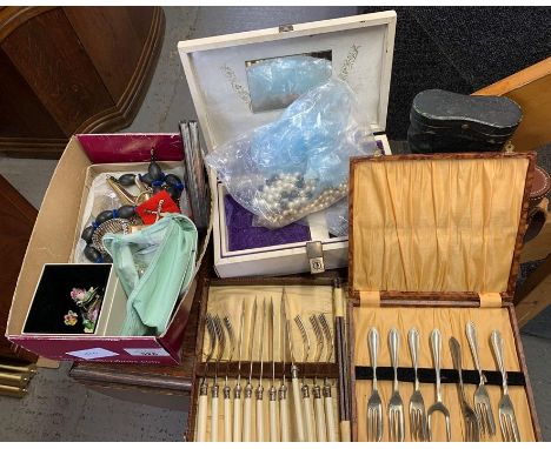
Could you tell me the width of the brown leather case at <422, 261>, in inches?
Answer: 8.1 in.
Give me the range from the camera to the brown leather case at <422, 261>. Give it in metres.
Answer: 0.986 m.
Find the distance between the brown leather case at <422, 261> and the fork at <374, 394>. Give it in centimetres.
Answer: 17.7 cm.
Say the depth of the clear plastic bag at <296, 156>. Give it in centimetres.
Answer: 110.9 cm.
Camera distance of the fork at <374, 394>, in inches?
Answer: 36.7 in.
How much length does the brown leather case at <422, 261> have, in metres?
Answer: 0.353 m.
